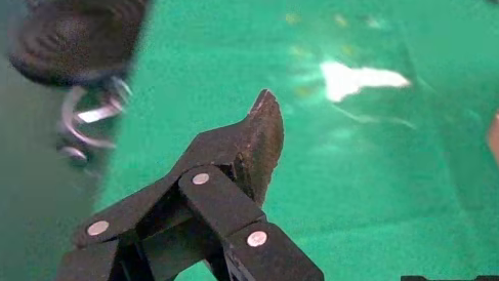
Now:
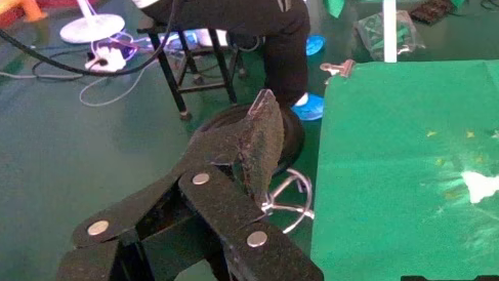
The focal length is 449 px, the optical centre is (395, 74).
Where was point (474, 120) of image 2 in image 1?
[348, 4]
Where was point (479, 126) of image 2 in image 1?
[351, 11]
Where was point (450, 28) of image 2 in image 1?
out of view
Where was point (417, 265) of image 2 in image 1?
hidden
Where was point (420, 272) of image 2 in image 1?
hidden
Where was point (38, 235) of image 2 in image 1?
out of view
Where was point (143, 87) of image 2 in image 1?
out of view
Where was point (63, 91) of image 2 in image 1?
out of view
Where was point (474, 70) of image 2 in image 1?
out of view
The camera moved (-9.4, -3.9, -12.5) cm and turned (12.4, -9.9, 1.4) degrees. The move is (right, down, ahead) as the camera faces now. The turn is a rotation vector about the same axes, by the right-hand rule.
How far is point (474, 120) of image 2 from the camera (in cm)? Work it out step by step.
Match in image 1: (348, 4)
Lens distortion: small
Without the rotation = (348, 4) rotated by (-12.4, 9.9, -1.4) degrees = (426, 102)
Shift in x = 426 − 474 = -48 px
Pixels from centre = 426 − 395 = 31 px
Depth = (focal length × move right − pixels from centre × move ahead) ÷ shift = (449 × (-9.4) − 31 × (-12.5)) ÷ (-48) = (-4220.6 − (-387.5)) ÷ (-48) = -3833.1 ÷ (-48) = 79.9 cm
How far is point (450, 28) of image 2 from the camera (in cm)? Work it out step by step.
Match in image 1: out of view, so can't triangulate
Estimated depth ≈ 255.8 cm
